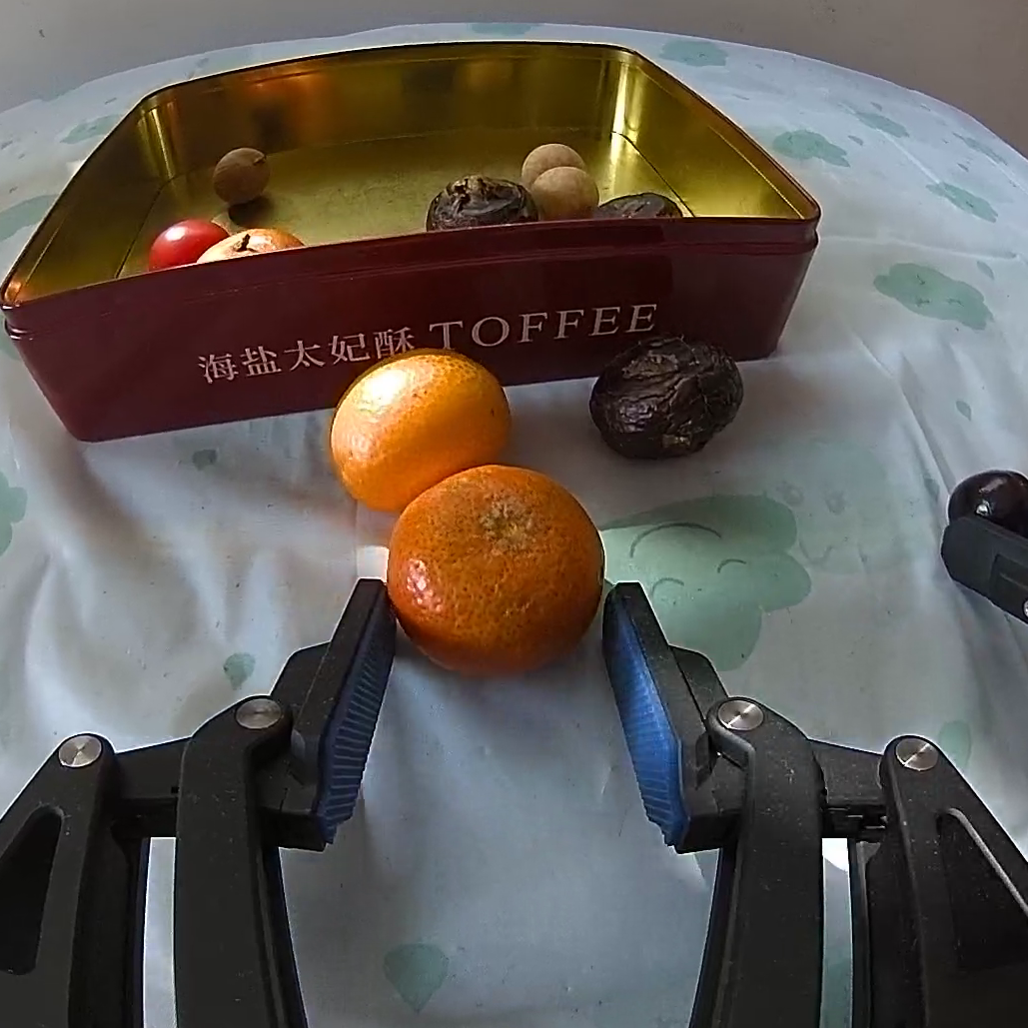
Q1. 2 centimetres of clearance, enough for the wrinkled dark fruit at (667, 394)?
A. No
B. Yes
A1. A.

Q2. Tell me the distance from the viewpoint to the wrinkled dark fruit at (667, 394).
A. 29.9 centimetres
B. 6.3 centimetres
C. 65.0 centimetres
D. 13.8 centimetres
A2. D.

